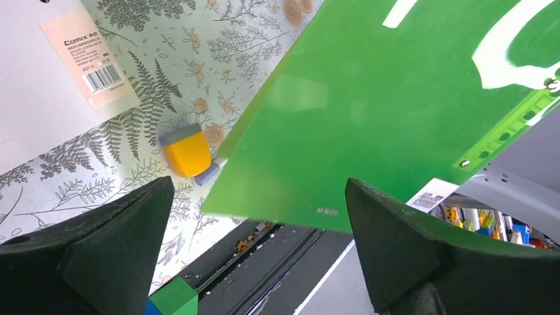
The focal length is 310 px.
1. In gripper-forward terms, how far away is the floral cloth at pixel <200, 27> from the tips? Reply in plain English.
The approach depth from the fingertips to the floral cloth at pixel <200, 27> is about 26.9cm.
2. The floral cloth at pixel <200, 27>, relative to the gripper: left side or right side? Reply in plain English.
Compared with the jaws, the floral cloth at pixel <200, 27> is off to the left.
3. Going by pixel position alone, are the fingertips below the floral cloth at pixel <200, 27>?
Yes.
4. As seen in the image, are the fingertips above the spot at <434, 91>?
No.
